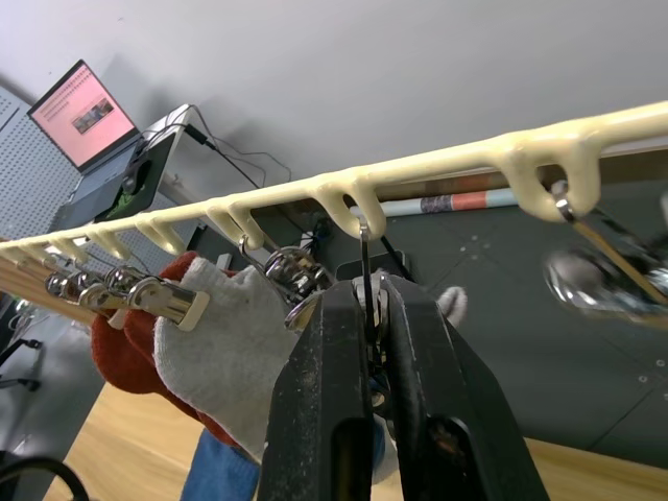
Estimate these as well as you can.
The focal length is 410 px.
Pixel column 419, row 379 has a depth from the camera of 6.4 cm.
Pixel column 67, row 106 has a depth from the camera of 119.1 cm.
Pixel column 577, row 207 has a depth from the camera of 7.9 cm.
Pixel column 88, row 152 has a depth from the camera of 126.6 cm.
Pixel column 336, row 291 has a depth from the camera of 8.9 cm.
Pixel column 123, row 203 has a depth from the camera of 101.2 cm.
